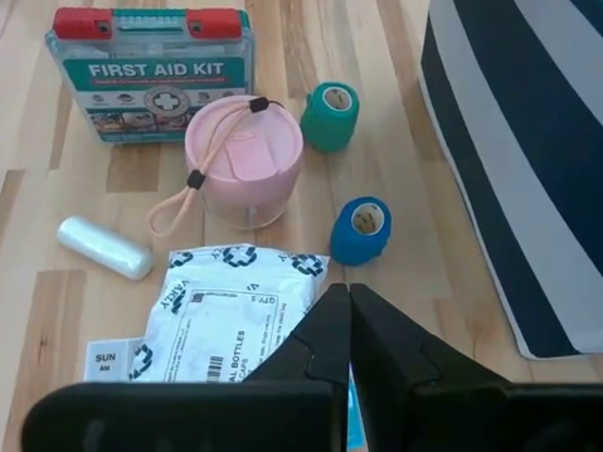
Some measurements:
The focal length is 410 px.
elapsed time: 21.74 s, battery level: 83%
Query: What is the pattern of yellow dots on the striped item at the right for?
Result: The striped item has no yellow dots; it has dark navy and white stripes.
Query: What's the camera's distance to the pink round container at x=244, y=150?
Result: Around 30.6 centimeters.
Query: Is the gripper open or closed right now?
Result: The gripper is closed, with its fingers together.
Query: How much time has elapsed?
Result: The elapsed time is 21.74 s.
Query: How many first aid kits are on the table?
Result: Just one.
